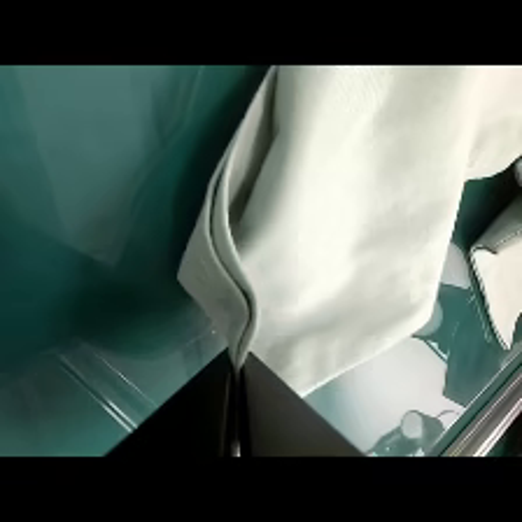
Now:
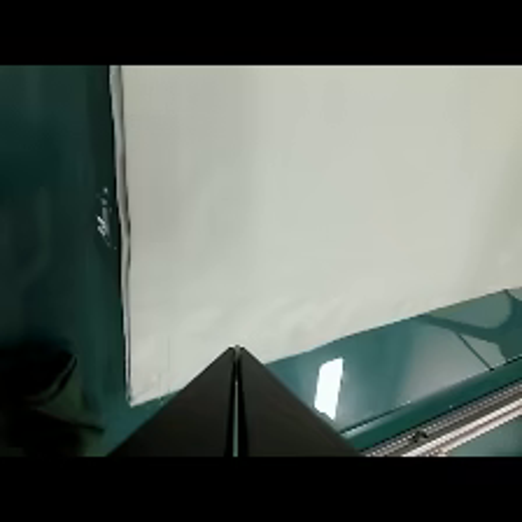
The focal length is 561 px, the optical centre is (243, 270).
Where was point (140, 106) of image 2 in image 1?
out of view
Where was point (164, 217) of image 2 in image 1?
out of view
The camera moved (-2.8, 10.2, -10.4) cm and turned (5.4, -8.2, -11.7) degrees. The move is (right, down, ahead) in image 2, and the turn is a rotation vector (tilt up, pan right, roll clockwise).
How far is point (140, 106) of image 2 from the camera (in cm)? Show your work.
Same point in image 1: out of view, so can't triangulate
Estimated depth ≈ 24.4 cm
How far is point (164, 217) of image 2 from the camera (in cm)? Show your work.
Same point in image 1: out of view, so can't triangulate
Estimated depth ≈ 27.1 cm
